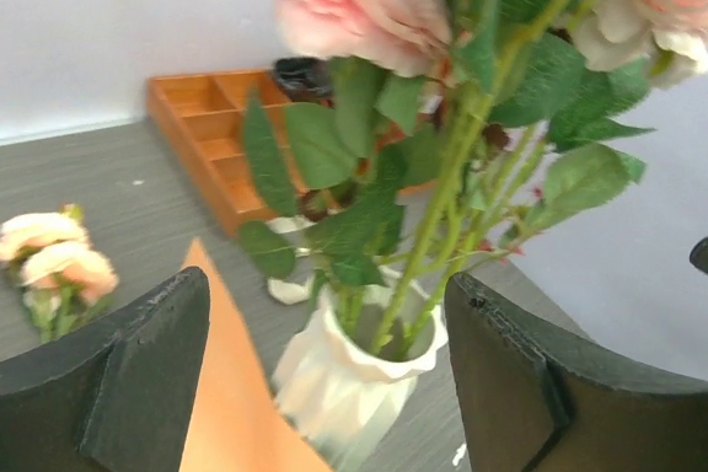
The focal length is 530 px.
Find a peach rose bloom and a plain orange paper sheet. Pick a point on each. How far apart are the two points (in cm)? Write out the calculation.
Peach rose bloom: at (64, 259), depth: about 45.6 cm
Plain orange paper sheet: at (252, 470), depth: about 39.8 cm
Gap across the image: about 23.0 cm
Depth gap = 45.6 - 39.8 = 5.8 cm
Straight-line distance = sqrt(gap across the image^2 + depth gap^2) = sqrt(23.0^2 + 5.8^2) = 23.7 cm
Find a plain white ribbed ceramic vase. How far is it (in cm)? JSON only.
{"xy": [343, 389], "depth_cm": 27.5}
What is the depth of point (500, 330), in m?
0.099
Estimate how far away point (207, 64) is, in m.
0.740
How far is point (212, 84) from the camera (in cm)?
74.1
